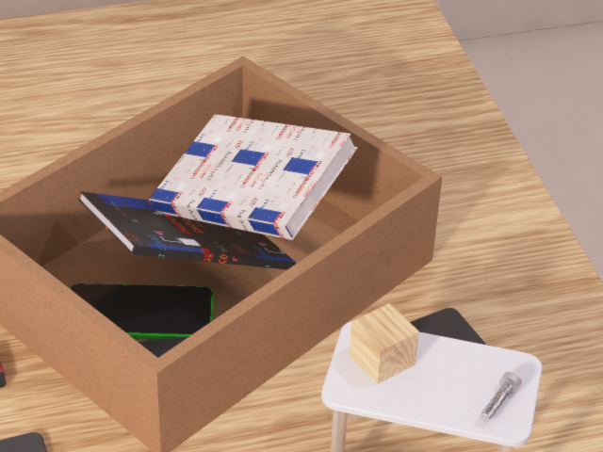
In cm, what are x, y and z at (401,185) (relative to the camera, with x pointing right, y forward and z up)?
(10.8, 162.4, 4.4)

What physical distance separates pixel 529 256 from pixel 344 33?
0.468 meters

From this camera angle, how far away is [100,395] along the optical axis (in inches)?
58.37

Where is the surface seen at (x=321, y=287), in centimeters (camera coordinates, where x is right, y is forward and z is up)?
(2.0, 151.7, -6.2)

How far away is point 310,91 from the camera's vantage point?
1894 mm

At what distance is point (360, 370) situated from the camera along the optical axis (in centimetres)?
137.8

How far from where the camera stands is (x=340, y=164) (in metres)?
1.535

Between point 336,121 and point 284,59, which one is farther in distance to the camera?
point 284,59

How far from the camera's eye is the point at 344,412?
1.360m

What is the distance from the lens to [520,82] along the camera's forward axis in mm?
3020

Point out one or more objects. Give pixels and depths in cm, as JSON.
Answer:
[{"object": "bolt", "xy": [506, 388], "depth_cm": 134.9}]

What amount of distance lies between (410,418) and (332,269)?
0.228 metres

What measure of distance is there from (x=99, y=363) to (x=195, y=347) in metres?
0.110

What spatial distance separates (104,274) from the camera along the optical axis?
1.634 meters

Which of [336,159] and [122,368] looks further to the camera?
[336,159]

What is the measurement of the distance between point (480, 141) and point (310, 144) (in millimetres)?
349

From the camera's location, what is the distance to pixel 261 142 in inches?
62.40
